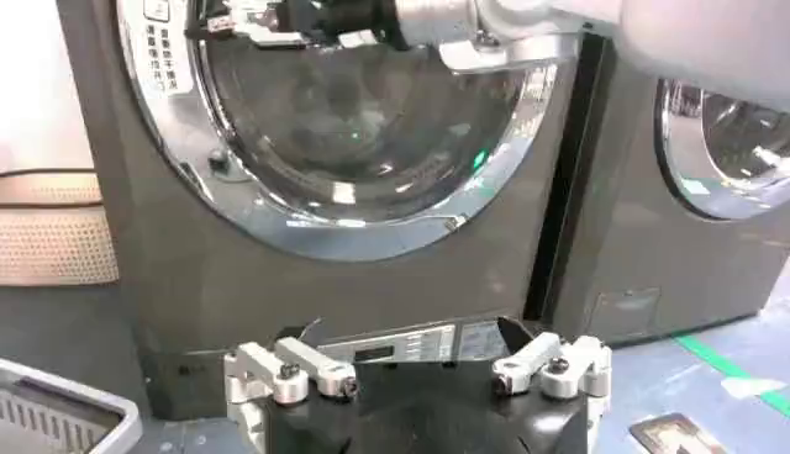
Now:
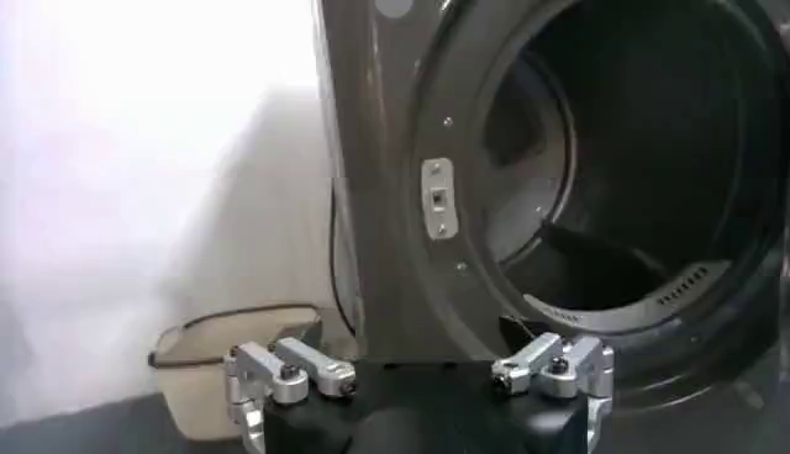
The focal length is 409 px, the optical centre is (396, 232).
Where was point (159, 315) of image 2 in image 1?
out of view
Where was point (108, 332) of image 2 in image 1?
out of view
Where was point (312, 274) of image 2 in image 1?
hidden
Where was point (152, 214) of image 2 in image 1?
out of view
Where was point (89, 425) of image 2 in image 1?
out of view
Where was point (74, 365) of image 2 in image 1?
out of view
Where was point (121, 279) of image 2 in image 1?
out of view
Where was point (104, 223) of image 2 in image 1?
out of view
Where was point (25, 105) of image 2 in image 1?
out of view
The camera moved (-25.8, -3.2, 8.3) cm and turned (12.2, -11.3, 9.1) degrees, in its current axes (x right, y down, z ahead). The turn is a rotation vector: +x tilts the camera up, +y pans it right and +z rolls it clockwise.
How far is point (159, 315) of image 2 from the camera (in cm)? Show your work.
In image 1: out of view, so can't triangulate
Depth by eye: about 125.1 cm
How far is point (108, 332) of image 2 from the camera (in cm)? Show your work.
In image 1: out of view, so can't triangulate
Depth by eye: about 122.9 cm
